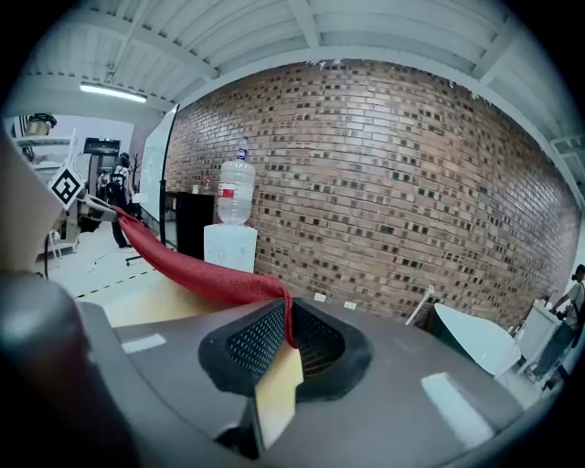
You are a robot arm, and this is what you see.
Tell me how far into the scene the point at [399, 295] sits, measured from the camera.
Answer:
81.5 centimetres
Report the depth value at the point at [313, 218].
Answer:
98.6 centimetres
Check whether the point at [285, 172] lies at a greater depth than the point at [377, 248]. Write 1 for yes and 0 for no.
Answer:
1
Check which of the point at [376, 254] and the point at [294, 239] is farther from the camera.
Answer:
The point at [294, 239]
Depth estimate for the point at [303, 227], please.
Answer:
102.6 centimetres
